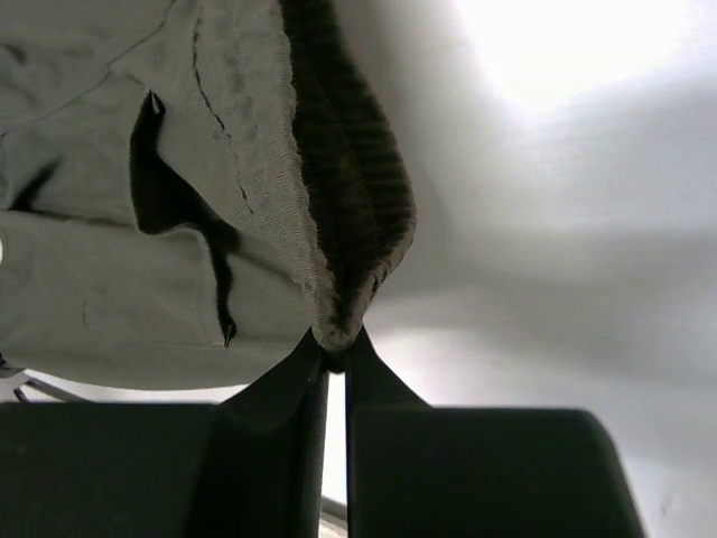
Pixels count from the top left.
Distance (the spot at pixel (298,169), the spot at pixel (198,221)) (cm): 12
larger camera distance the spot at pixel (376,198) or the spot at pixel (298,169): spot at pixel (376,198)
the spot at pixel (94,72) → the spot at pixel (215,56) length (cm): 12
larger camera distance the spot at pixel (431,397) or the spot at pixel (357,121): spot at pixel (431,397)
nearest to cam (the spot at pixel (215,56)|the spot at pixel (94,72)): spot at pixel (215,56)
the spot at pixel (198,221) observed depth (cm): 24
